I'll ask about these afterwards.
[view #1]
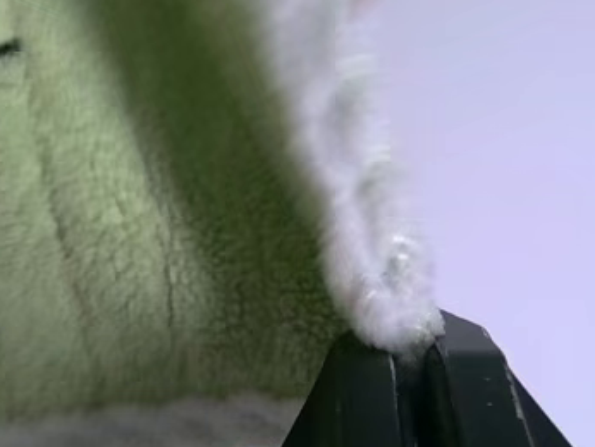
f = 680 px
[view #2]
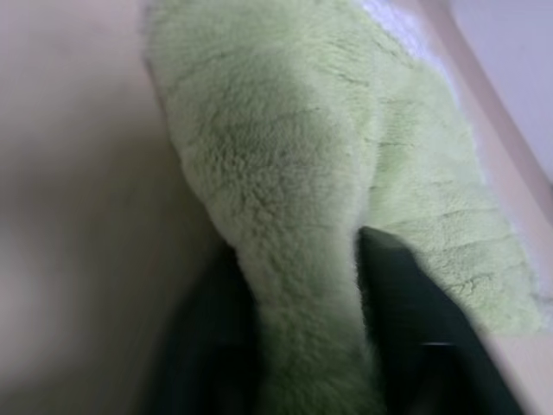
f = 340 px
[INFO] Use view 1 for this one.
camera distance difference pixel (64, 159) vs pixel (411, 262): 2 cm
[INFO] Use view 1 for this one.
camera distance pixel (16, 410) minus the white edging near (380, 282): 2 cm
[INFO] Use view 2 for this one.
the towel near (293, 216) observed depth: 7 cm
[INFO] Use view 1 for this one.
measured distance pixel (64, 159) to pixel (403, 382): 6 cm
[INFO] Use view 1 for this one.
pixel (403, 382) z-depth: 8 cm
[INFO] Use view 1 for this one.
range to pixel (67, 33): 11 cm
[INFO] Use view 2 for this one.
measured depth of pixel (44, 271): 7 cm
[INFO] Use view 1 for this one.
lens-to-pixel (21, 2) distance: 11 cm
